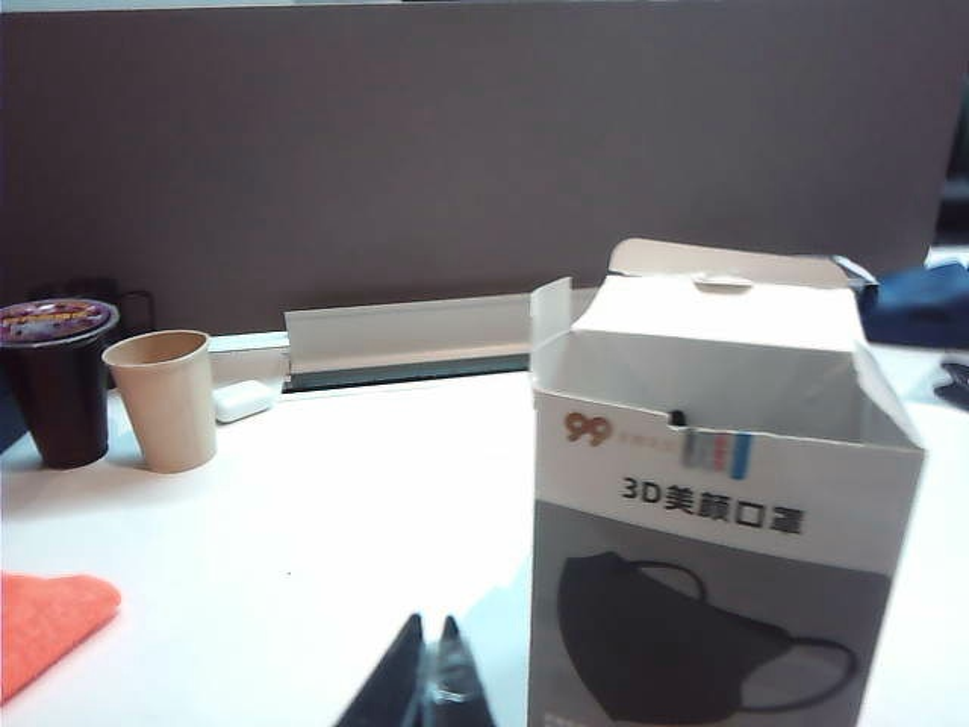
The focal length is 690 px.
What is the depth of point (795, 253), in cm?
82.9
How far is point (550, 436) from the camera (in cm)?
23.2
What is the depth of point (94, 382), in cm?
51.8
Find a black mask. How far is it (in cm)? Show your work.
Location: (644, 642)
Endpoints: (563, 638), (812, 638)
Apparent span = 812 − 563 = 249 px
True span ≈ 8.6 cm
Distance = focal length × true span ÷ apparent span = 690 × 8.6 ÷ 249 = 23.8 cm
